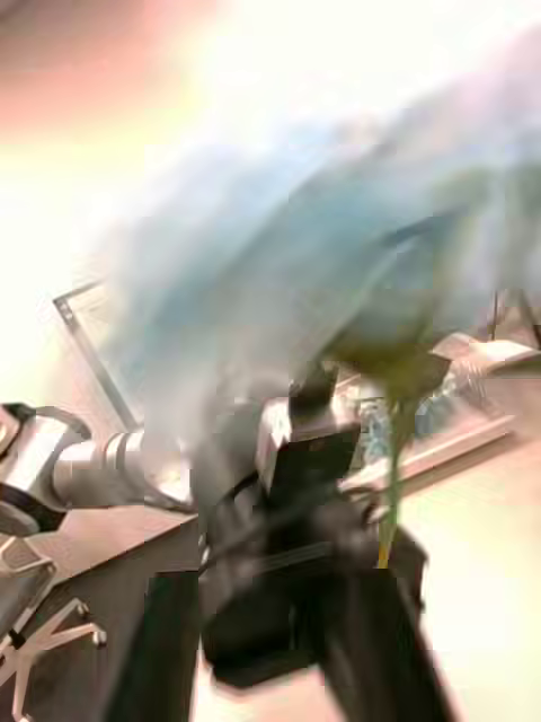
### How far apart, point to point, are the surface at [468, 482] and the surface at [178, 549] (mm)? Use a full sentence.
The estimated distance from the surface at [178, 549] to the surface at [468, 482] is 2222 mm.

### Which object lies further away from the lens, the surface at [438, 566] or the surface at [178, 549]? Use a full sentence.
Of the surface at [438, 566] and the surface at [178, 549], the camera is farther from the surface at [178, 549].

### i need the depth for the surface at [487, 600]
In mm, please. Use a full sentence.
The distance between the camera and the surface at [487, 600] comes out to 431 mm.

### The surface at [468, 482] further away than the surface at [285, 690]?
yes

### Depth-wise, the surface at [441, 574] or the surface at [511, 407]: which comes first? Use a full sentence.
Of the surface at [441, 574] and the surface at [511, 407], the camera is closer to the surface at [441, 574].

